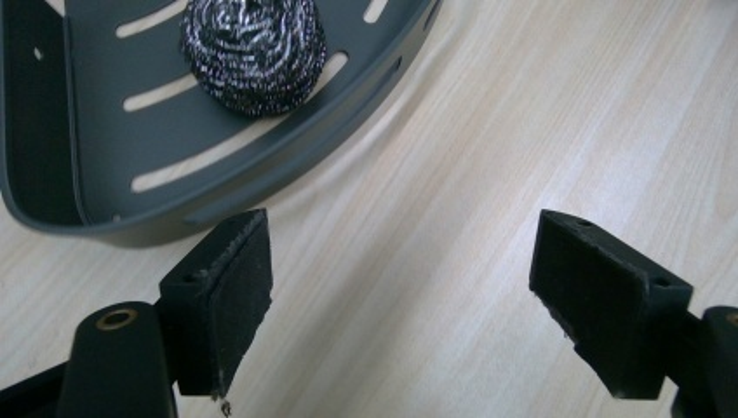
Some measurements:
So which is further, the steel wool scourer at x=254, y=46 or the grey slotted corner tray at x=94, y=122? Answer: The grey slotted corner tray is farther.
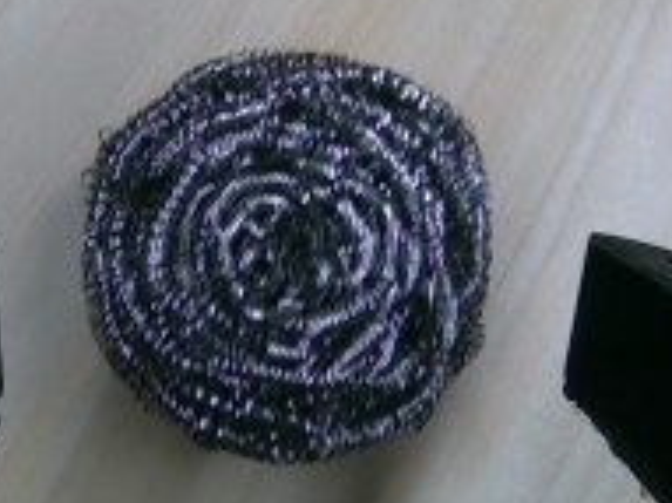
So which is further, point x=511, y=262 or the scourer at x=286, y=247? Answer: Point x=511, y=262 is farther.
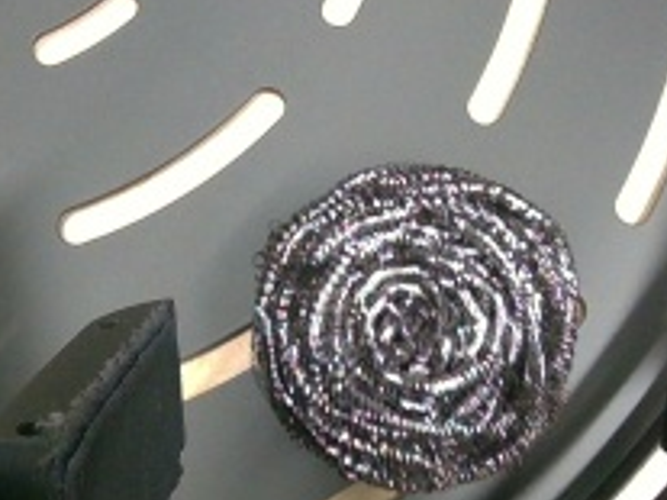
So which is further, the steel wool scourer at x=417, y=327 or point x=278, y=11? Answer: Point x=278, y=11 is farther.
